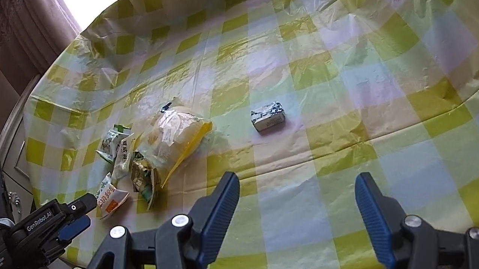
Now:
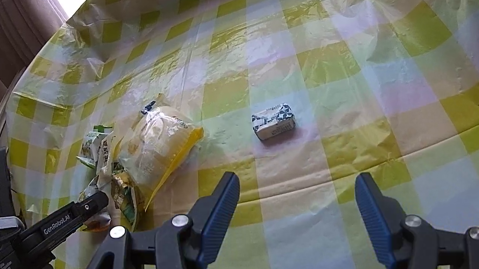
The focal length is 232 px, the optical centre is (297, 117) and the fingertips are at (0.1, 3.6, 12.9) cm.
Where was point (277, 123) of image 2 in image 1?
[270, 116]
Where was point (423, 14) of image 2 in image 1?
[396, 24]
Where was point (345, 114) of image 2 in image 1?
[325, 109]
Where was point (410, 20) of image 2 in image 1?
[385, 30]
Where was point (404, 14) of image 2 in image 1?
[380, 26]
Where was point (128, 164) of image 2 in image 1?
[147, 154]
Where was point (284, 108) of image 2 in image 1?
[276, 105]
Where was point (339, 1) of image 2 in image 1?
[326, 17]
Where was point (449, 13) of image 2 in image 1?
[417, 21]
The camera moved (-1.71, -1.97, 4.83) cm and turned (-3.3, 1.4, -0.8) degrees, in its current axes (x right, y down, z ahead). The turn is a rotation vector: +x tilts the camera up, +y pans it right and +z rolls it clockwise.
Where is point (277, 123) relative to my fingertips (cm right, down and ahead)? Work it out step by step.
Match in image 1: (270, 116)
Lens distortion: small
Without the rotation = (270, 116) rotated by (3.3, -1.4, 0.8) degrees = (264, 102)
Disparity in y = 102 - 123 = -21 px
Pixels from centre = 102 - 117 = -15 px
Depth = (focal length * move down - pixels from centre * move ahead) / disparity = (232 * (-1.97) - (-15) * 4.83) / (-21) = (-457.04 - (-72.45)) / (-21) = -384.59 / (-21) = 18.3 cm
Right of the camera = (x - centre x) * depth / focal length = (277 - 297) * 18.3 / 232 = -1.6 cm
Down from the camera = (y - centre y) * depth / focal length = (123 - 117) * 18.3 / 232 = 0.5 cm
From the fingertips = (right, down, depth) - fingertips = (-1.6, 0.5, 18.3) - (0.1, 3.6, 12.9) = (-1.7, -3.1, 5.4) cm
Between the fingers? no
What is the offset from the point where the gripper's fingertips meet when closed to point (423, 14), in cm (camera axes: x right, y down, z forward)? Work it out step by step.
Match in image 1: (396, 24)
Lens distortion: too large to triangulate
Depth: about 21.0 cm
Right of the camera: about 13.9 cm
Down from the camera: about -11.5 cm
From the fingertips = (right, down, depth) - fingertips = (13.9, -11.5, 21.0) - (0.1, 3.6, 12.9) = (13.8, -15.1, 8.1) cm
Between the fingers? no
